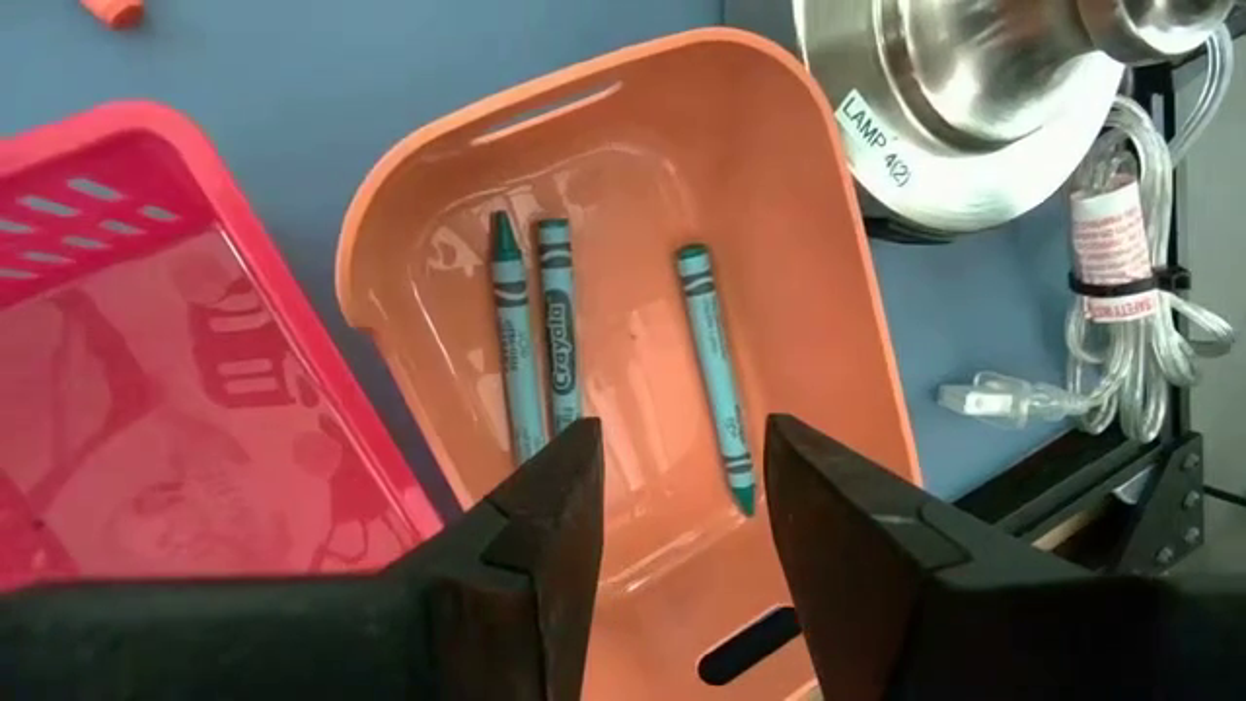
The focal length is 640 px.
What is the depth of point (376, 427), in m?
0.11
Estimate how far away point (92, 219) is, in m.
0.12
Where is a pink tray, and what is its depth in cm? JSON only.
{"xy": [176, 370], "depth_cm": 14.8}
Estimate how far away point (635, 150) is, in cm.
17.5
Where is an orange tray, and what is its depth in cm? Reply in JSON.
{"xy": [781, 232], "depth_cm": 15.9}
